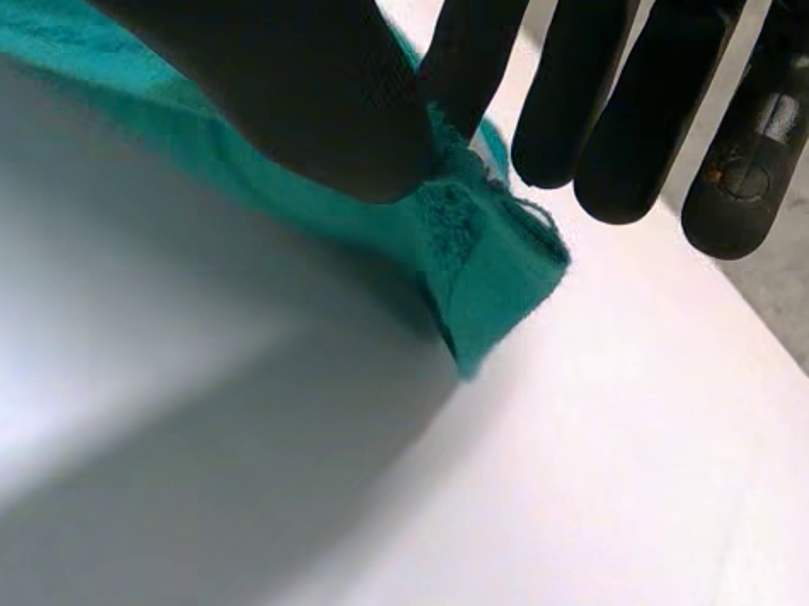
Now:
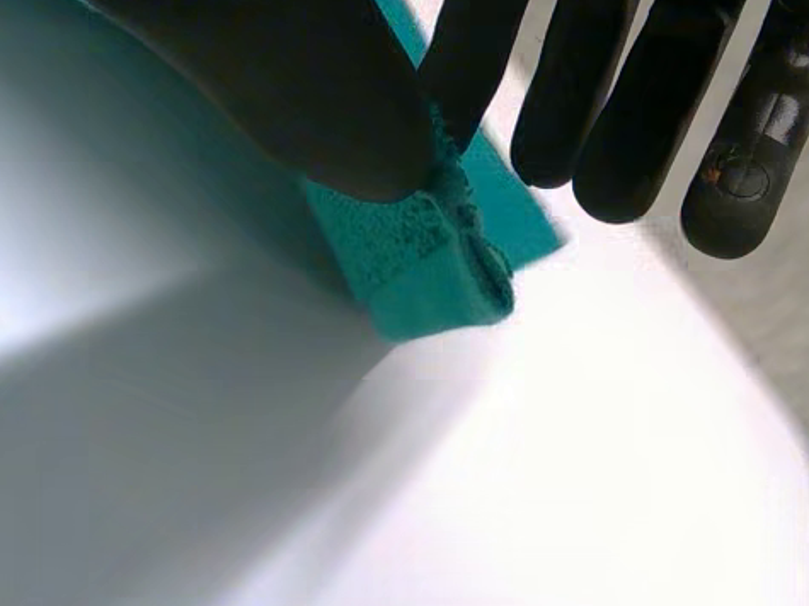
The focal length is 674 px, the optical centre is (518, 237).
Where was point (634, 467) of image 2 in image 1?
[670, 458]
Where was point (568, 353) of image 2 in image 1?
[610, 358]
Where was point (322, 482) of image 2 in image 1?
[404, 470]
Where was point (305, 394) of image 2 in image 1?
[389, 402]
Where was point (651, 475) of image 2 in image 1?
[686, 466]
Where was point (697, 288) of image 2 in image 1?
[744, 289]
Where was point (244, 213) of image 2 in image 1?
[337, 257]
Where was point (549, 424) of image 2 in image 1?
[591, 422]
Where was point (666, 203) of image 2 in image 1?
hidden
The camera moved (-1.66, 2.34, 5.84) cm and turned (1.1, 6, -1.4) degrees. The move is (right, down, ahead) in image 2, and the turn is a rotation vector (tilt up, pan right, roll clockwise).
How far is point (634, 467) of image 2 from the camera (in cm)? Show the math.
In image 1: (670, 458)
Lens distortion: small
Without the rotation = (670, 458) rotated by (-1.1, -6, 1.4) degrees = (593, 471)
Shift in x = 593 - 634 = -41 px
Pixels from centre = 593 - 518 = 75 px
Depth = (focal length * move right - pixels from centre * move ahead) / shift = (674 * (-1.66) - 75 * 5.84) / (-41) = (-1118.84 - 438) / (-41) = -1556.84 / (-41) = 38.0 cm
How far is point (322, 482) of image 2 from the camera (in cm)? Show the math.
In image 1: (404, 470)
Lens distortion: small
Without the rotation = (404, 470) rotated by (-1.1, -6, 1.4) degrees = (323, 487)
Shift in y = 487 - 482 = 5 px, too small to triangulate
Estimated depth ≈ 22.1 cm
